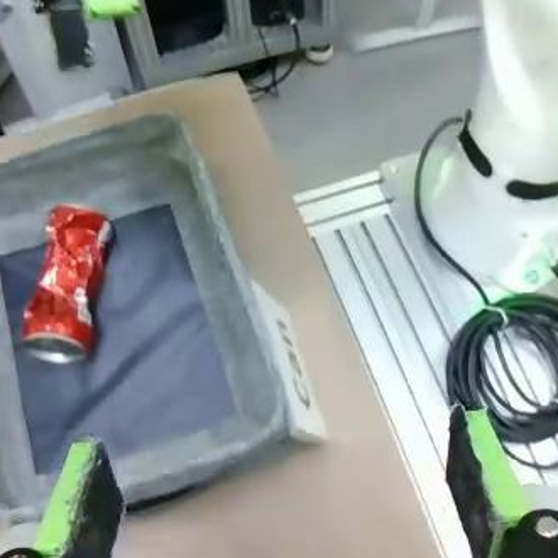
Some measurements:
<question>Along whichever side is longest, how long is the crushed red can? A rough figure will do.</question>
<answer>122 millimeters</answer>
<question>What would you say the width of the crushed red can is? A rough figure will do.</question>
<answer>47 millimeters</answer>
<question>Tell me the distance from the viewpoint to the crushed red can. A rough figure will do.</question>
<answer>434 millimeters</answer>
